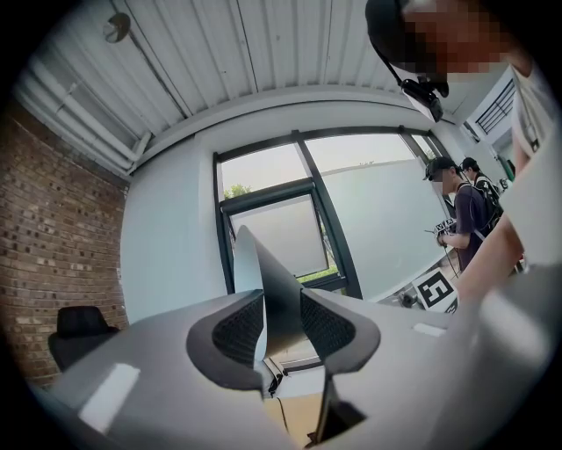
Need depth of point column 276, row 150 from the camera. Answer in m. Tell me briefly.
1.36 m from the camera.
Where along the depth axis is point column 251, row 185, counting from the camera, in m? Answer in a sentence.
I'd estimate 1.27 m.
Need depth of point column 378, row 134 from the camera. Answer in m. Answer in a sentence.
The depth is 1.34 m.
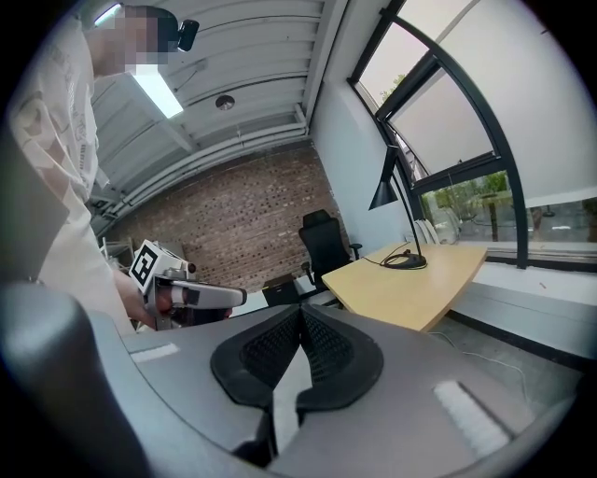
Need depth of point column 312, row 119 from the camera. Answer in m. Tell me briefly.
1.90 m from the camera.
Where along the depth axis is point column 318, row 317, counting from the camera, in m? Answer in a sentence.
I'd estimate 0.08 m.
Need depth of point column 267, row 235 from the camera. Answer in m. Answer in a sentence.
The depth is 2.14 m.
